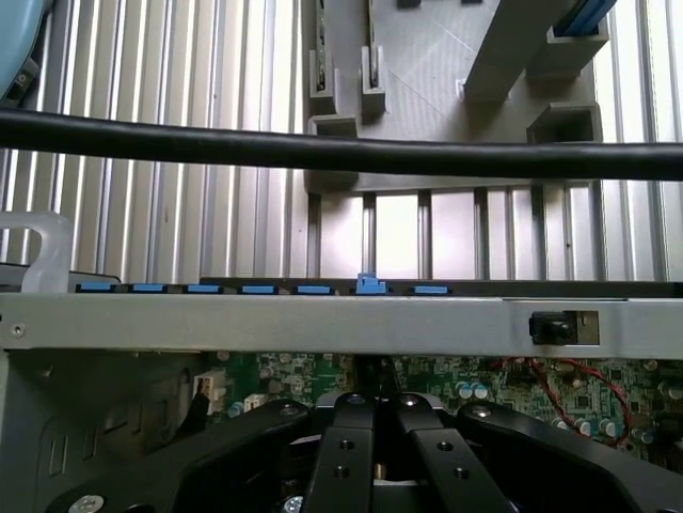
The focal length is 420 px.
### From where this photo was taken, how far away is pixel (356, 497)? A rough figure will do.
Roughly 7 cm from the viewpoint.

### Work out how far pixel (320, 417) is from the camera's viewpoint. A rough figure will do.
The depth is 11 cm.

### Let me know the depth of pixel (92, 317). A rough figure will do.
The depth is 13 cm.

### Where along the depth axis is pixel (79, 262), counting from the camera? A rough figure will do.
Maybe 31 cm.

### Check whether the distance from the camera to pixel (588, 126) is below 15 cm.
no

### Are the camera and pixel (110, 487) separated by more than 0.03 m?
yes

